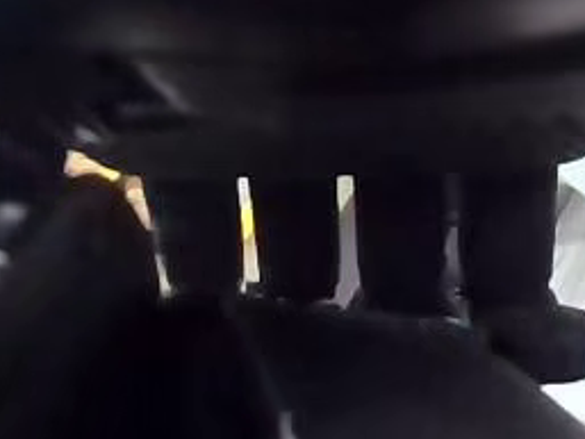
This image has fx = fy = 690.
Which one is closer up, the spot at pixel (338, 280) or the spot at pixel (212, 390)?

spot at pixel (212, 390)

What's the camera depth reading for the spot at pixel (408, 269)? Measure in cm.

11.2

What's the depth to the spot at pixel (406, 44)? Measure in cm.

6.0

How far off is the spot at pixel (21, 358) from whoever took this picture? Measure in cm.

5.2

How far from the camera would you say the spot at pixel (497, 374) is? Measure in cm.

6.8

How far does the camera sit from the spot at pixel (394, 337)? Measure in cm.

7.2

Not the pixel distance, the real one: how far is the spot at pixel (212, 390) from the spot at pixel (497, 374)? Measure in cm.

2.9

